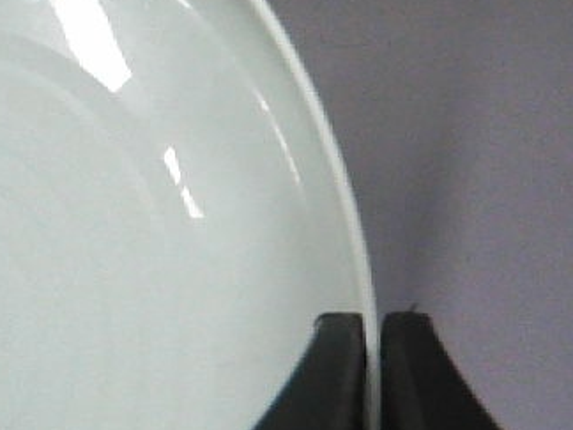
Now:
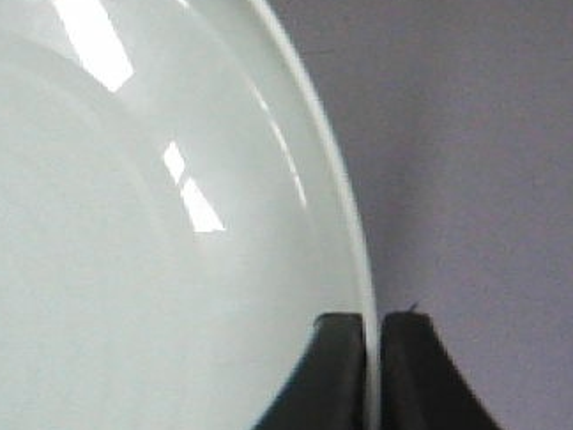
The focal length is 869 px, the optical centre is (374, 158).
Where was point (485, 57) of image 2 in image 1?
[520, 54]
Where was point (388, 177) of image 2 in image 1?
[417, 172]
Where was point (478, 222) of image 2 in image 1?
[507, 219]
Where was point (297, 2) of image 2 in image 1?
out of view
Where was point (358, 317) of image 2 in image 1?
on the gripper
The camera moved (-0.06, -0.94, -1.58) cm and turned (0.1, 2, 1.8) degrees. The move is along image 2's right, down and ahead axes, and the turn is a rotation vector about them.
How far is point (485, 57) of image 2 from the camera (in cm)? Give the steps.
Match in image 1: (520, 54)
Lens distortion: small
With the camera's turn undone = (520, 54) rotated by (-0.1, -2, -1.8) degrees = (486, 52)
Disparity in y = 52 - 57 = -5 px, too small to triangulate
Depth ≈ 189.9 cm
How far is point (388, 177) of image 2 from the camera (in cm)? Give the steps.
Match in image 1: (417, 172)
Lens distortion: small
With the camera's turn undone = (417, 172) rotated by (-0.1, -2, -1.8) degrees = (387, 173)
Disparity in y = 173 - 177 = -4 px, too small to triangulate
Depth ≈ 168.1 cm
